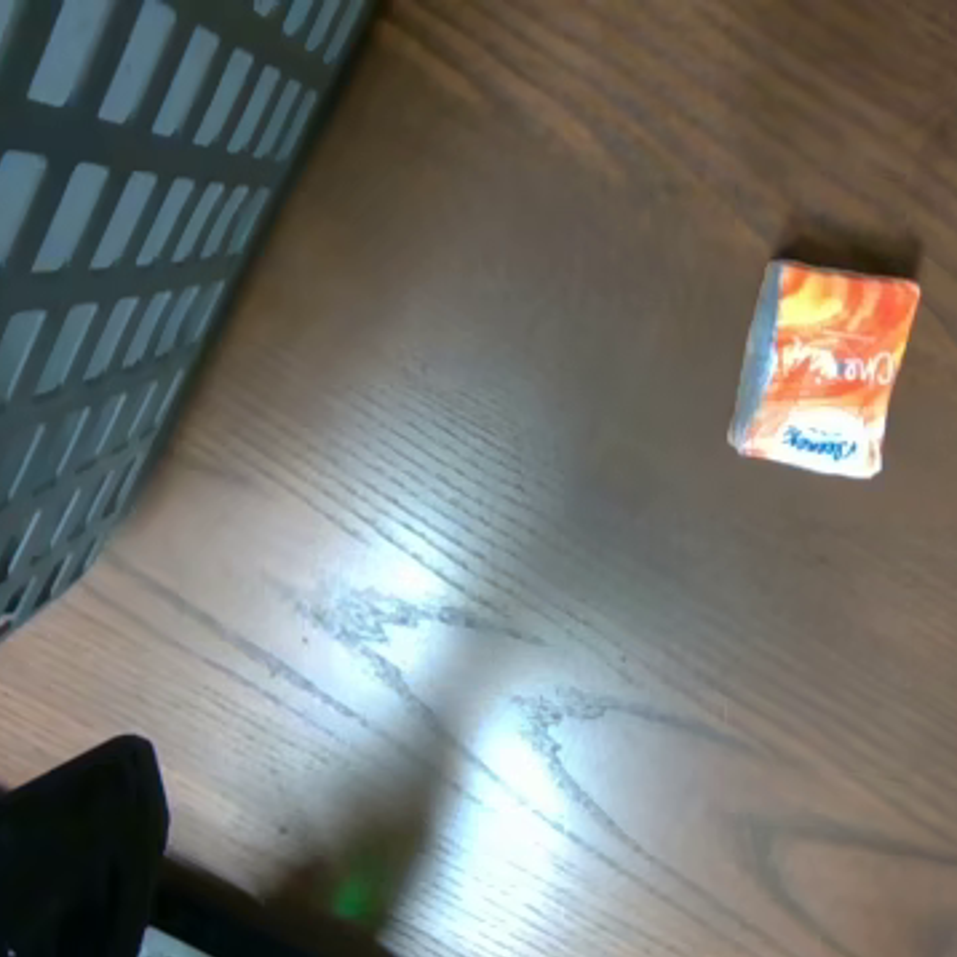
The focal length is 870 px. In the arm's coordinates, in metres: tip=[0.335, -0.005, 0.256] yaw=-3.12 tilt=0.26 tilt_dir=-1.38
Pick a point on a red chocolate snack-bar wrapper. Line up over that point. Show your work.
Red chocolate snack-bar wrapper: pixel (835, 316)
Going straight down, the gripper lands at: (598, 434)
Error right in the picture ≈ 0.086 m
Error up in the picture ≈ 0.049 m
Picture right, in the arm's axes = (cos(yaw), sin(yaw)) = (cos(-3.12), sin(-3.12)) = (-1.000, -0.022)
Picture up, in the arm's axes = (-sin(yaw), cos(yaw)) = (0.022, -1.000)
Move = error right × picture right + error up × picture up = 0.086 × (-1.000, -0.022) + 0.049 × (0.022, -1.000) = (-0.085, -0.051) m
New position = tip + move = (0.335, -0.005) + (-0.085, -0.051) = (0.250, -0.056) m
Distance to move = √((-0.085)² + (-0.051)²) = 0.099 m
Lined up already (within 0.02 m)? 0.099 ≥ 0.02, so no
